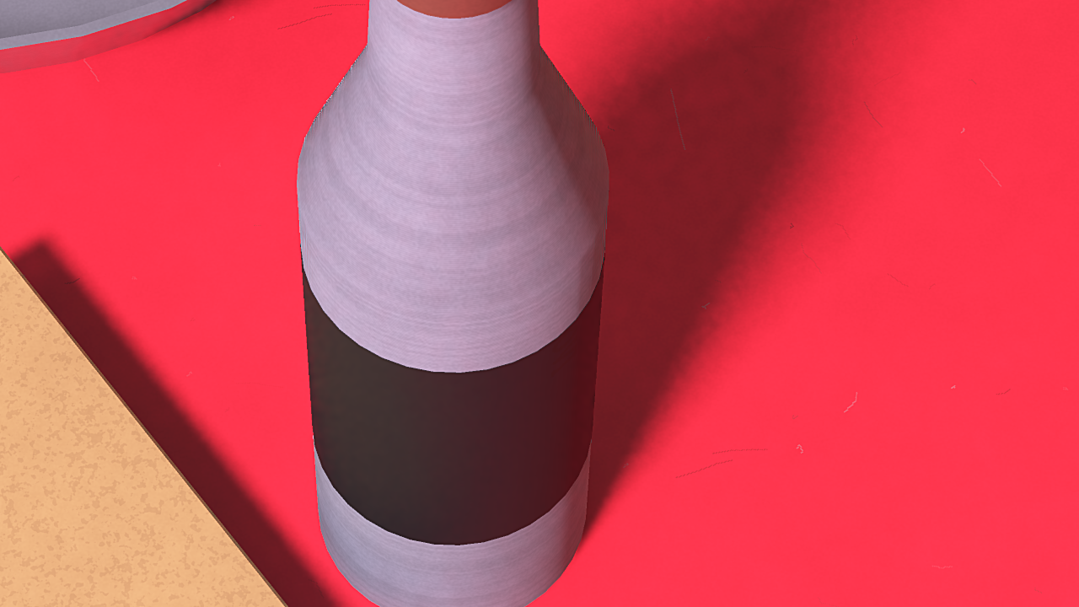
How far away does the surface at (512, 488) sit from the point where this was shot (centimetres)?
It's about 77.6 cm away.
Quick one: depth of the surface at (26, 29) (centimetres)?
89.9 cm from the camera.
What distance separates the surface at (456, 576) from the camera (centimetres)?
80.6 cm or so.
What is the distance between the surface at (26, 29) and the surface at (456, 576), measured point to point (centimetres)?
Approximately 18.7 cm.
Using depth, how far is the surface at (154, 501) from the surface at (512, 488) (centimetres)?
Best guess: 8.8 cm.
